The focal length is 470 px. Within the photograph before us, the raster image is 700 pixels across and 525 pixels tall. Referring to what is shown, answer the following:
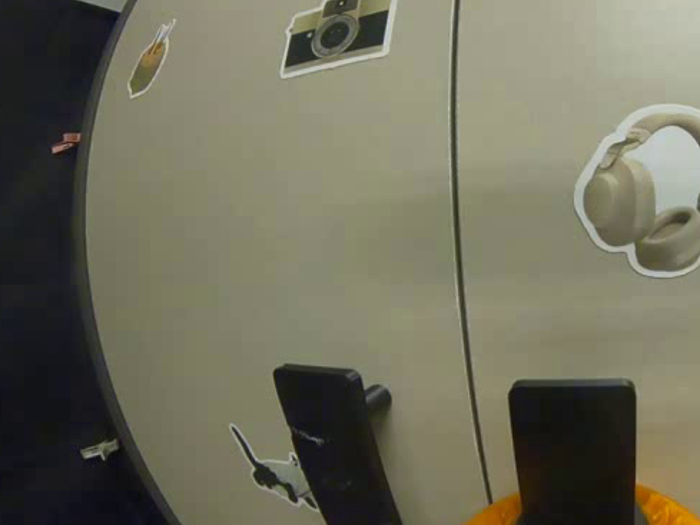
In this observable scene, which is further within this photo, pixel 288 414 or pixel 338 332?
pixel 338 332

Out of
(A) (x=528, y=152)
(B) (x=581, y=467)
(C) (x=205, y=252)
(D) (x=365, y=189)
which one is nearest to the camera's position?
(B) (x=581, y=467)

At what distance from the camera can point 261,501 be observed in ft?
0.73

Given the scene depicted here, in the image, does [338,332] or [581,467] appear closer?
[581,467]

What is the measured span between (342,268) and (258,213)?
0.05 metres

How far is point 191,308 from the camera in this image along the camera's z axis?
0.743 feet

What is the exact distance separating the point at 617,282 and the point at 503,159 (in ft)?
0.18

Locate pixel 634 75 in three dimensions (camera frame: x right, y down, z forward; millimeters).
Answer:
(79, -68, 109)

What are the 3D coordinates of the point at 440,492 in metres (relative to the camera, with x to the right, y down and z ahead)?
(0.026, 0.101, 0.158)

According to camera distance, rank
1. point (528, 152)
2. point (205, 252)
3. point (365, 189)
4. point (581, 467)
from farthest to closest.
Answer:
1. point (205, 252)
2. point (365, 189)
3. point (528, 152)
4. point (581, 467)

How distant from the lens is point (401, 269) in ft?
0.52

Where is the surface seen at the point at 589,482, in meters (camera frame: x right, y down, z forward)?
(0.051, 0.061, 0.086)

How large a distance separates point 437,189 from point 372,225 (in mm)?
28

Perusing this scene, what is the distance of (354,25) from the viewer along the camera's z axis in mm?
165

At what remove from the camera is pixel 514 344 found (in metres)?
0.14

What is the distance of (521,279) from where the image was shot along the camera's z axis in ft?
0.44

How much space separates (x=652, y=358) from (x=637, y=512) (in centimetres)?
5.4

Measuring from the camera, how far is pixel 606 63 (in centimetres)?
11.4

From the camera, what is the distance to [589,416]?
86 millimetres

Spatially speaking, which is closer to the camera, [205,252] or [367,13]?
[367,13]

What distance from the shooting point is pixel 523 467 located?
0.10 metres

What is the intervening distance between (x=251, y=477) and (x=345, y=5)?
9.96 inches

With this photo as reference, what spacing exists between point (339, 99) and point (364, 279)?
77mm
